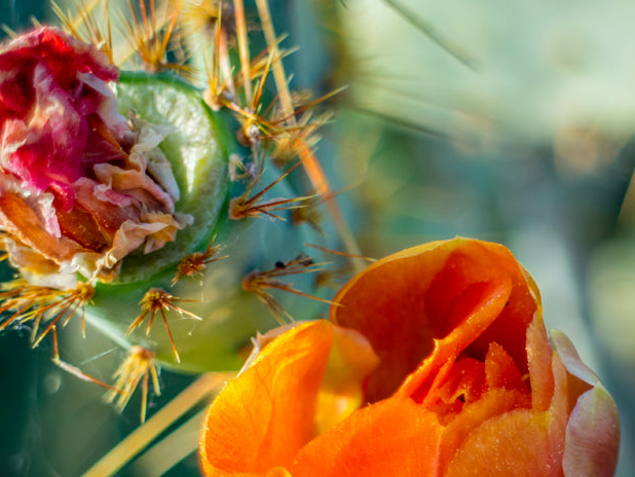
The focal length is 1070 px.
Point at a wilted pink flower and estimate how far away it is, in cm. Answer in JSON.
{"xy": [65, 159], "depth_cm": 12.1}
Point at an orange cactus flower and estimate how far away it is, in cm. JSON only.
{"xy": [422, 457], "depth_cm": 13.1}
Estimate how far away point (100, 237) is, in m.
0.130
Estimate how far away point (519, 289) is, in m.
0.139
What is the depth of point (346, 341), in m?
0.143
